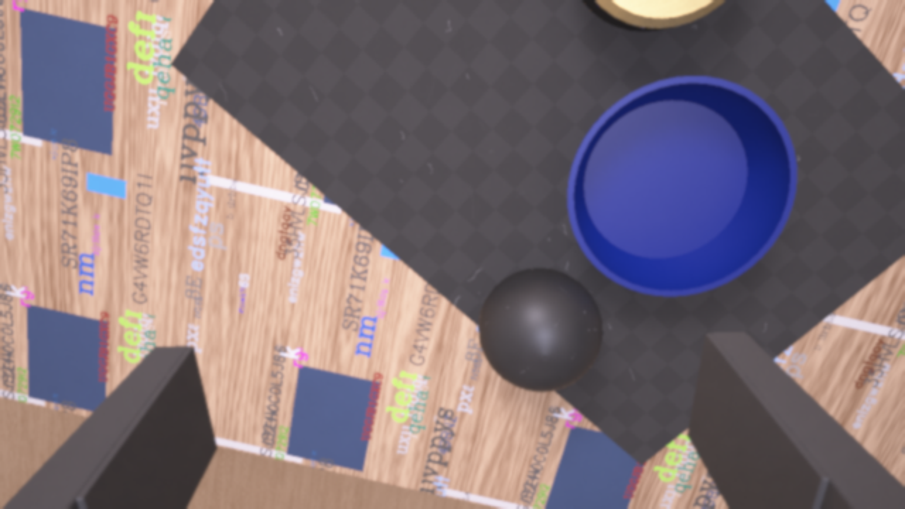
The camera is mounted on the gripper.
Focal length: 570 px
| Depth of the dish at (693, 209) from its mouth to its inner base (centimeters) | 3 |
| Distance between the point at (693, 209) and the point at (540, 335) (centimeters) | 12 |
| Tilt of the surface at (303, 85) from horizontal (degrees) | 0 |
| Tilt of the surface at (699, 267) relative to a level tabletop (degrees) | 69 |
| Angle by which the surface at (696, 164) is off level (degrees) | 0 |
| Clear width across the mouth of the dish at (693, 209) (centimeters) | 11 |
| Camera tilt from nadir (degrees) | 18 |
